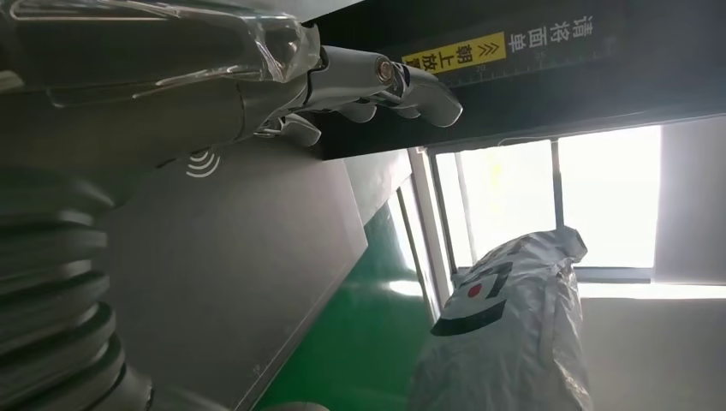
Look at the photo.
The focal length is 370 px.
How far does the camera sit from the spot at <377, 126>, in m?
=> I'd say 0.359 m.
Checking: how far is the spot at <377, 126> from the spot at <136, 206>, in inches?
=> That's roughly 8.7 in.
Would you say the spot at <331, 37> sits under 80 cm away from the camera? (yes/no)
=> Yes.
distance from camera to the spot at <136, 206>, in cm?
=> It's 21.2 cm away.
